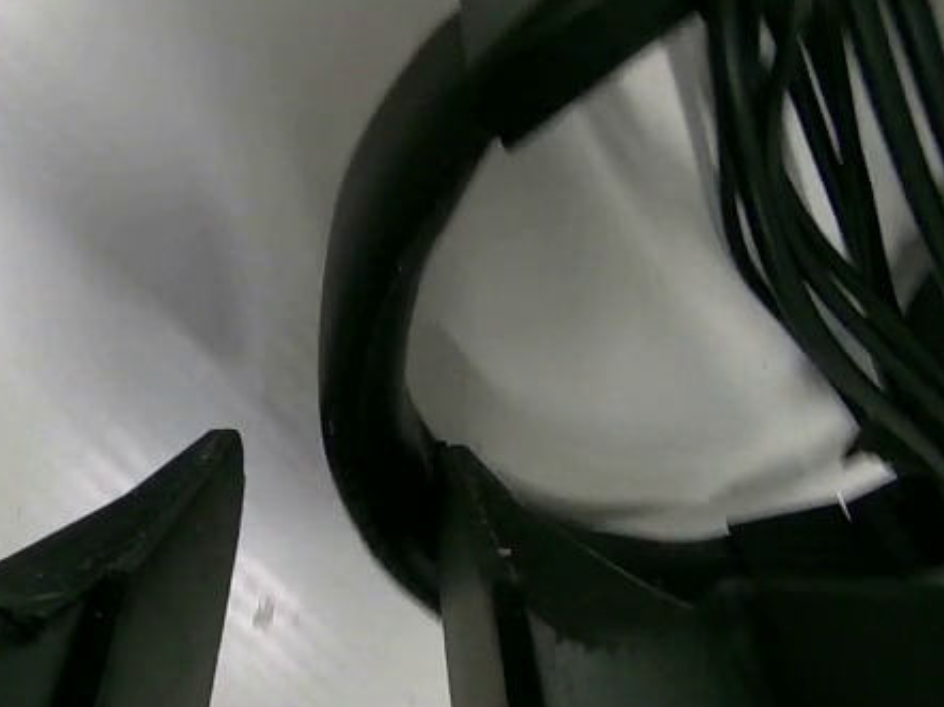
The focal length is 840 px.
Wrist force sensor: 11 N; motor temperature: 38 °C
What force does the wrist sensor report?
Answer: The wrist force sensor reports 11 N.
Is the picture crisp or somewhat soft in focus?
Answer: The picture is somewhat soft and blurry rather than crisp.
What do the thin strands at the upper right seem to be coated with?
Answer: They seem to be coated with smooth black plastic or rubber, like cables.
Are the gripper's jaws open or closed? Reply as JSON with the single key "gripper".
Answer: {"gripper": "open"}
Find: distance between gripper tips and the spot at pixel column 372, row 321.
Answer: 3.4 centimetres
